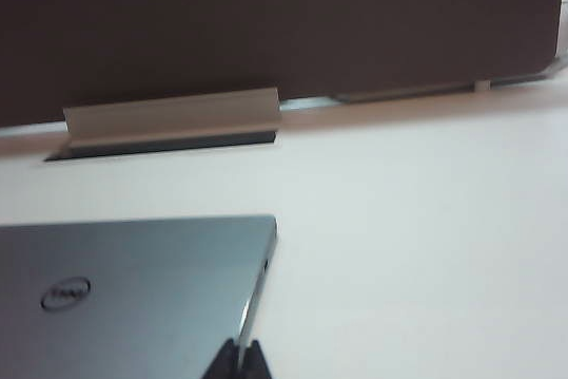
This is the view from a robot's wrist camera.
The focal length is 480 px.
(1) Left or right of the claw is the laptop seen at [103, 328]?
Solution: left
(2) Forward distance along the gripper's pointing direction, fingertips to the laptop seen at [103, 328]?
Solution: 18.4cm
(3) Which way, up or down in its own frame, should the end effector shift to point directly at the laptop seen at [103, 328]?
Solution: down
